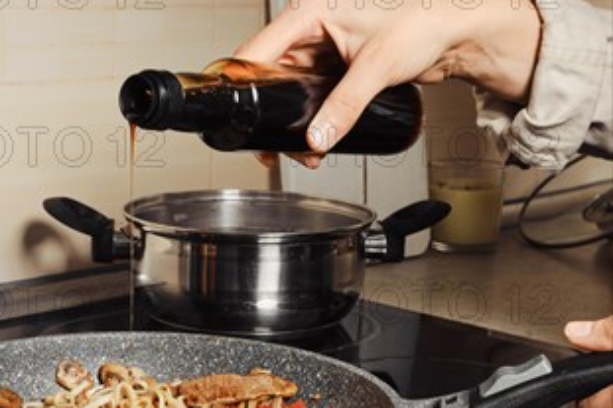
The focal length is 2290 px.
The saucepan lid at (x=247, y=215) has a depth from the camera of 1.8 meters.
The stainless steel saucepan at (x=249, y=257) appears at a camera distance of 1.6 meters.
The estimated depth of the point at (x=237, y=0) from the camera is 1.9 meters.
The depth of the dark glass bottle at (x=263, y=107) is 1.4 meters.
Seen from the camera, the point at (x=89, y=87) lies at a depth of 1.8 meters.
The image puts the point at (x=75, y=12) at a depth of 1.7 meters.
